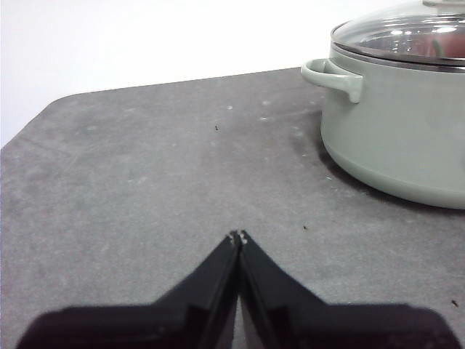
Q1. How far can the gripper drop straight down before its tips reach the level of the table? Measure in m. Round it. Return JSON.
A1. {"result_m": 0.12}

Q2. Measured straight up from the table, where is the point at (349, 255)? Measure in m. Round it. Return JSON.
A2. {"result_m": 0.00}

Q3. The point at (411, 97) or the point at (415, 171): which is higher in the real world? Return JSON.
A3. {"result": "point at (411, 97)"}

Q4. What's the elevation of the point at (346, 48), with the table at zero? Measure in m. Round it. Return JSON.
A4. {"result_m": 0.14}

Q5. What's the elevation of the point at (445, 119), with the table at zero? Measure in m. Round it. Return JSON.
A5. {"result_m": 0.10}

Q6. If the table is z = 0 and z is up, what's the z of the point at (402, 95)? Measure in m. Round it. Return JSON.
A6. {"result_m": 0.11}

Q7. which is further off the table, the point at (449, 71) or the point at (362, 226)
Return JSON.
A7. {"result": "point at (449, 71)"}

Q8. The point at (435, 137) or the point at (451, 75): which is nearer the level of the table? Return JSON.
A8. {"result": "point at (435, 137)"}

